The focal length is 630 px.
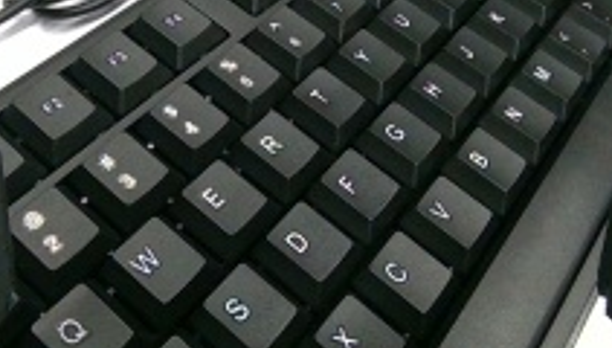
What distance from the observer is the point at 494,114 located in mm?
162

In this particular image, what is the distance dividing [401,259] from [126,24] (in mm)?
87

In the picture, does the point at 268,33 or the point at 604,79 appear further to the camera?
the point at 604,79

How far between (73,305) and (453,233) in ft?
0.261

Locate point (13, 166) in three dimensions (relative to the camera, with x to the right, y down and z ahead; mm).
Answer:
(-60, -1, 123)

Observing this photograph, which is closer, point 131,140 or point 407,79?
point 131,140

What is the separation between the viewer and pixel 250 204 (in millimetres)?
132

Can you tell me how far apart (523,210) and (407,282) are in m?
0.040

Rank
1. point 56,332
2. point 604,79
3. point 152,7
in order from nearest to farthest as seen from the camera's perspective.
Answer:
1. point 56,332
2. point 152,7
3. point 604,79

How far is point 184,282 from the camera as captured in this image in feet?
0.392

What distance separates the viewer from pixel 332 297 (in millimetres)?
130

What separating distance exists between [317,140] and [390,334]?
0.156 ft

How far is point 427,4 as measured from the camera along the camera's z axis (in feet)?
0.587

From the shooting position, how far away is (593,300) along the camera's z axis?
0.147 metres

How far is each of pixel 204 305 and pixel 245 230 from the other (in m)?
0.018

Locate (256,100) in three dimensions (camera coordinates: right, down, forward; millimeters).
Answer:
(-12, -17, 146)

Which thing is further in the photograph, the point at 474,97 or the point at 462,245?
the point at 474,97

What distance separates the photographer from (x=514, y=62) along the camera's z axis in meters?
0.181

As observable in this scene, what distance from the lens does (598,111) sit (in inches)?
6.77

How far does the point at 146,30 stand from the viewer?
151 mm

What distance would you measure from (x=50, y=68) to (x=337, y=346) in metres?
0.089

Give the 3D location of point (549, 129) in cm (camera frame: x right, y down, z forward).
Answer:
(6.1, -1.2, 16.4)

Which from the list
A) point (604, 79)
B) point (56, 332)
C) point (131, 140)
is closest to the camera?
point (56, 332)
